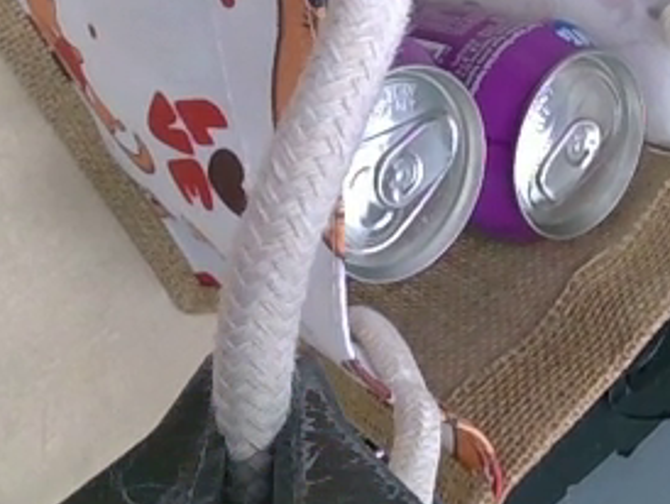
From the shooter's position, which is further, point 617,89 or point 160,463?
point 617,89

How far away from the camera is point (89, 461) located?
1.118 ft

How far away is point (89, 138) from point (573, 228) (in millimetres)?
150

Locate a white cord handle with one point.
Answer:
[301,140]

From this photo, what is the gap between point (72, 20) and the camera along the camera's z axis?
0.785 ft

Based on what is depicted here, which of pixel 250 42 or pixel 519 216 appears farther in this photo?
pixel 519 216

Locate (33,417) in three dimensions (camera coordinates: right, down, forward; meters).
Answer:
(-0.102, 0.055, 0.321)

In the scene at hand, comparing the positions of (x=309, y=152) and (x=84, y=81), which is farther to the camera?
(x=84, y=81)

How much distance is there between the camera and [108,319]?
327 mm

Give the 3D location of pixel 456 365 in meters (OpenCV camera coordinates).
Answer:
(0.033, 0.031, 0.260)

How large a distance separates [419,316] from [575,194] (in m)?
0.057

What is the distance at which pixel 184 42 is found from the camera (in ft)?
0.642

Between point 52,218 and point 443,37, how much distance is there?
0.135m

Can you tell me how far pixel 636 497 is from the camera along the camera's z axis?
0.574m

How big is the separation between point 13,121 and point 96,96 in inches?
1.43

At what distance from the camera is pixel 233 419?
0.351 feet

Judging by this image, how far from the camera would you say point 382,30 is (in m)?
0.098

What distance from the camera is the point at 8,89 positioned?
0.919 feet
